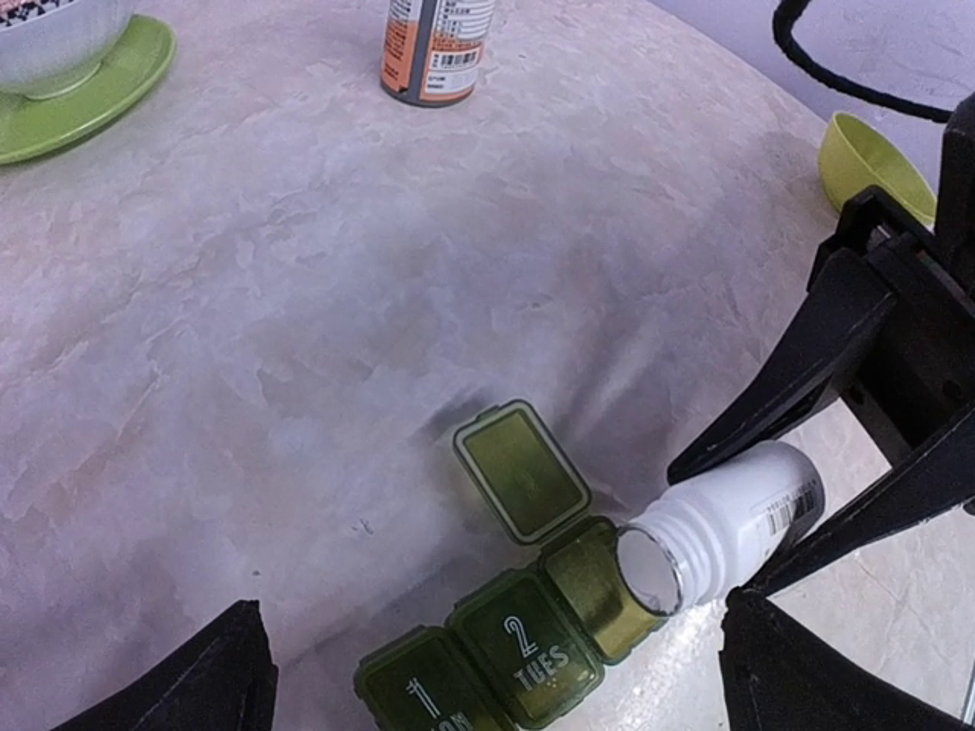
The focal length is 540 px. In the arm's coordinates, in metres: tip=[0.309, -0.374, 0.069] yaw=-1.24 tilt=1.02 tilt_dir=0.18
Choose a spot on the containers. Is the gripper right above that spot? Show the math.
Containers: pixel (518, 649)
Going straight down, the gripper lands at: (461, 640)
Offset right in the image ≈ 0.015 m
Offset up in the image ≈ -0.003 m
Image right, in the arm's axes = (cos(yaw), sin(yaw)) = (cos(-1.24), sin(-1.24)) = (0.325, -0.946)
Image up, in the arm's axes = (-sin(yaw), cos(yaw)) = (0.946, 0.325)
Move = offset right * image right + offset up * image up = 0.015 * (0.325, -0.946) + (-0.003) * (0.946, 0.325) = (0.002, -0.015) m
Target = tip + move = (0.309, -0.374) + (0.002, -0.015) = (0.311, -0.389) m
Length of the move = sqrt(0.002^2 + (-0.015)^2) = 0.015 m
Lined up (within 0.02 m)? 0.015 < 0.02, so yes
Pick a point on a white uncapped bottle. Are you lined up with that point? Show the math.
White uncapped bottle: pixel (728, 527)
Going straight down, the gripper lands at: (461, 640)
Offset right in the image ≈ 0.055 m
Offset up in the image ≈ 0.019 m
Image right, in the arm's axes = (cos(yaw), sin(yaw)) = (cos(-1.24), sin(-1.24)) = (0.325, -0.946)
Image up, in the arm's axes = (-sin(yaw), cos(yaw)) = (0.946, 0.325)
Move = offset right * image right + offset up * image up = 0.055 * (0.325, -0.946) + 0.019 * (0.946, 0.325) = (0.036, -0.046) m
Target = tip + move = (0.309, -0.374) + (0.036, -0.046) = (0.345, -0.420) m
Length of the move = sqrt(0.036^2 + (-0.046)^2) = 0.058 m
Lined up (within 0.02 m)? 0.058 >= 0.02, so no
